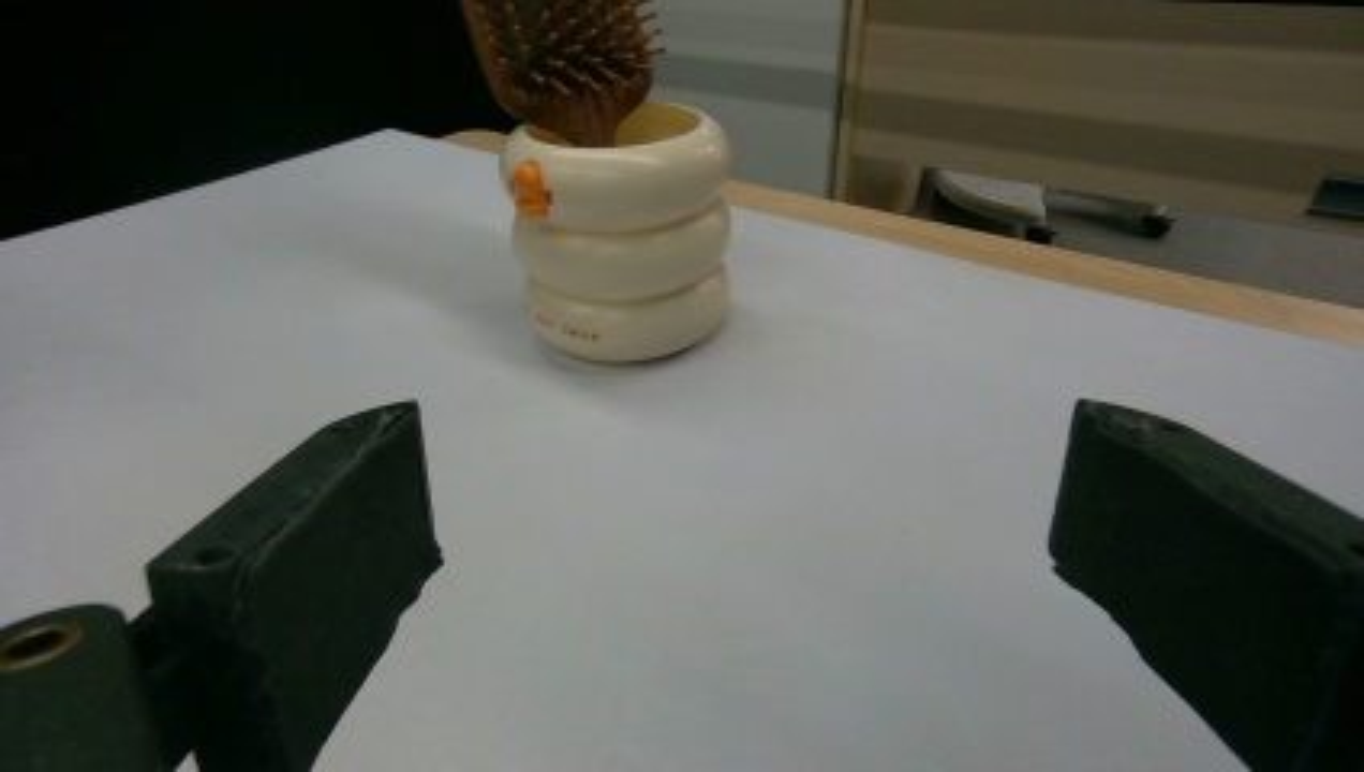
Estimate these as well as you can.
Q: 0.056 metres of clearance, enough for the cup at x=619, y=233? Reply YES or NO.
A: NO
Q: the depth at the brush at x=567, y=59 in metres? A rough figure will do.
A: Around 0.30 metres
